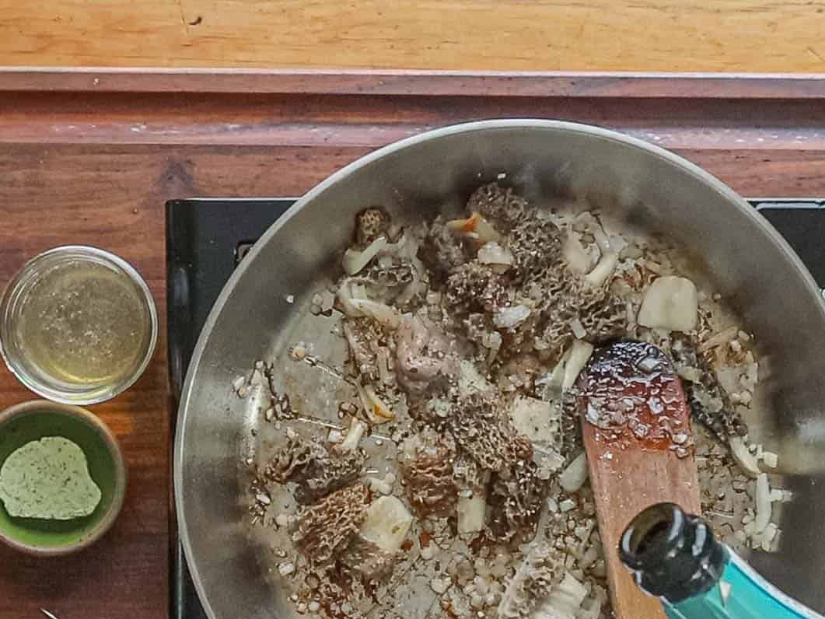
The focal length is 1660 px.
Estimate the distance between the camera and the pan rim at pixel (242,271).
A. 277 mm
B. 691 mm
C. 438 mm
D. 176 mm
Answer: B
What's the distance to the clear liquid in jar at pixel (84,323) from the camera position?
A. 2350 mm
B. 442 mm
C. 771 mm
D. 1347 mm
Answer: C
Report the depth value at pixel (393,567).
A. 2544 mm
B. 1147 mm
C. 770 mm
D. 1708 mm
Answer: C
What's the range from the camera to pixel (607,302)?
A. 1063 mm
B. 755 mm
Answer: B
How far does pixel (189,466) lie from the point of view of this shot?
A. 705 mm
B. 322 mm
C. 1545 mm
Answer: A
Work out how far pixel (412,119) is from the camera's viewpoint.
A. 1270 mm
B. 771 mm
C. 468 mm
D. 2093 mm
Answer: B
